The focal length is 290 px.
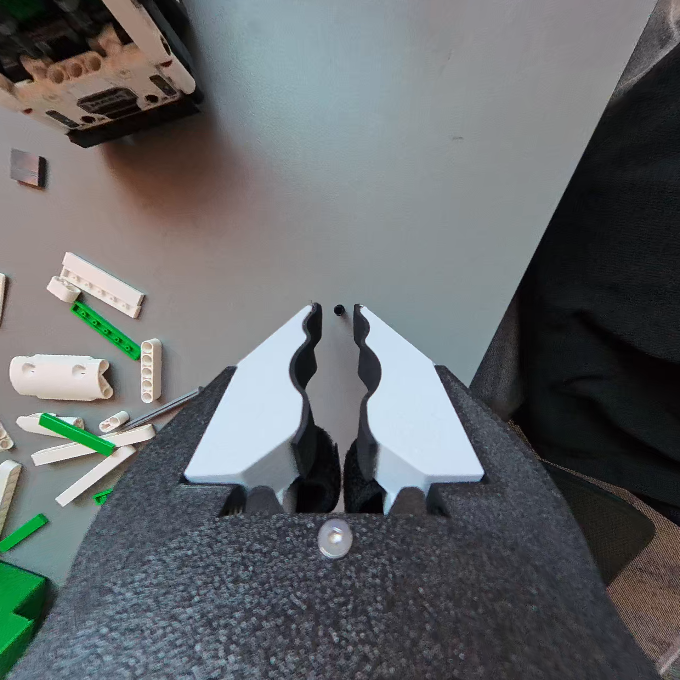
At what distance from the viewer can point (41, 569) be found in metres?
0.22

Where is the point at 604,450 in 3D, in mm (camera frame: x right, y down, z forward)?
(243, 102, 263)

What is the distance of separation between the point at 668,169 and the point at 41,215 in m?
0.38

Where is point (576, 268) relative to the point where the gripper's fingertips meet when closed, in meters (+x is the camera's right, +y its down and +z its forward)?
(0.187, -0.042, 0.073)

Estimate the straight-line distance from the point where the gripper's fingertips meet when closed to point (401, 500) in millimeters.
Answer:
106

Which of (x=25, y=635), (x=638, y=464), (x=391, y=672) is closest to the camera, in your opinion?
(x=391, y=672)

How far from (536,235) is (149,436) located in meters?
0.26

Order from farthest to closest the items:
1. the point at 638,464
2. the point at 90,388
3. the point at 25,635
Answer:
the point at 638,464
the point at 25,635
the point at 90,388

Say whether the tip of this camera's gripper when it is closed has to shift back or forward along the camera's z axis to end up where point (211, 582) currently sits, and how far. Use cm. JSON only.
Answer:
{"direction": "back", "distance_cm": 10.8}

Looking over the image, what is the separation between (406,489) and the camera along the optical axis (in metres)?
0.06

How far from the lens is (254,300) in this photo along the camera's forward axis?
16.7cm

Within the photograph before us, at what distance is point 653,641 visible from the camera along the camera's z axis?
1050 millimetres

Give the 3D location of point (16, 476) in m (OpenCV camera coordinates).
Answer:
(-0.225, 0.095, 0.198)

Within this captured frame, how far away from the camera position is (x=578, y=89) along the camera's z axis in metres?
0.14

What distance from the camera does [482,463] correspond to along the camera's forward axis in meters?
0.07

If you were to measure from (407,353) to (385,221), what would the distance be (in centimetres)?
8.6

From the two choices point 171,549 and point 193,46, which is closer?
point 171,549

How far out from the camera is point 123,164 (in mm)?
156

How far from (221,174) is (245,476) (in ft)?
0.51

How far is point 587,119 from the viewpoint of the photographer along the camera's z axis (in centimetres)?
13.9

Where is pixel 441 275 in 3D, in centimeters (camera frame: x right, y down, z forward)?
(5.6, -3.6, 15.8)

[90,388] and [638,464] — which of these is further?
[638,464]

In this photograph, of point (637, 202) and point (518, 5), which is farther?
point (637, 202)

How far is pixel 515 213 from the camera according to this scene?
149 millimetres

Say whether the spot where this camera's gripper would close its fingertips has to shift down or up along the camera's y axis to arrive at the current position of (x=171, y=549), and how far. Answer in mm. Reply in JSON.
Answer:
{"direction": "down", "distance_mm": 50}

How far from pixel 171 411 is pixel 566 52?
0.934ft

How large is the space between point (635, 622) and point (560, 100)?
176.5 cm
